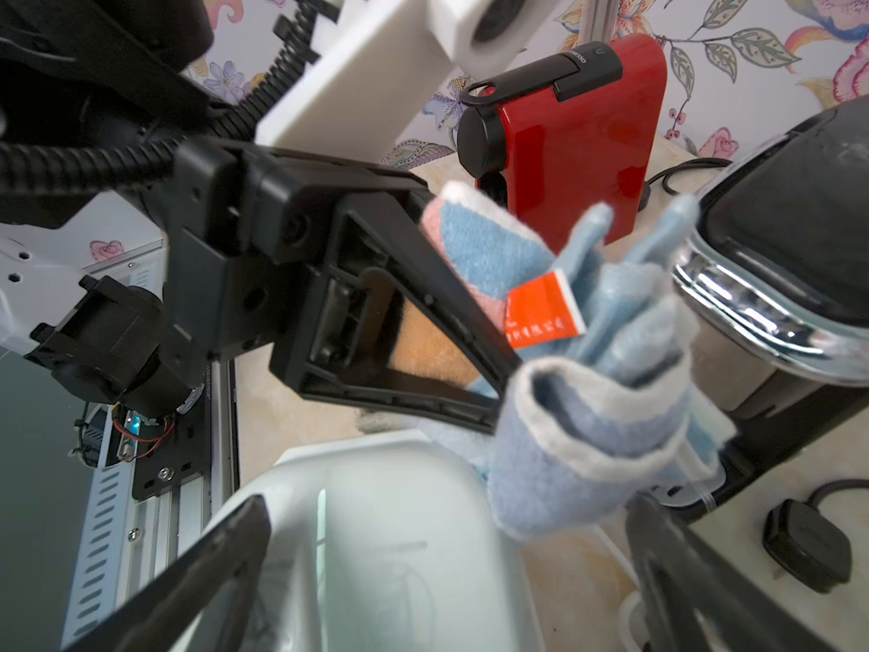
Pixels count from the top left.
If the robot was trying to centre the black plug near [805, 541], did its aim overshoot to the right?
no
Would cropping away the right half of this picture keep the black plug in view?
no
